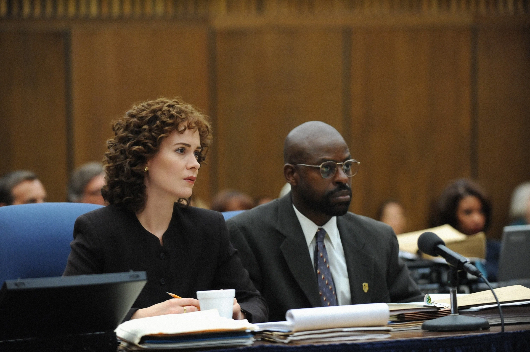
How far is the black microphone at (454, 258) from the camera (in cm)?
367.2
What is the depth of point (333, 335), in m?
3.279
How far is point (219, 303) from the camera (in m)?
3.527
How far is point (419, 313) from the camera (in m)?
3.744
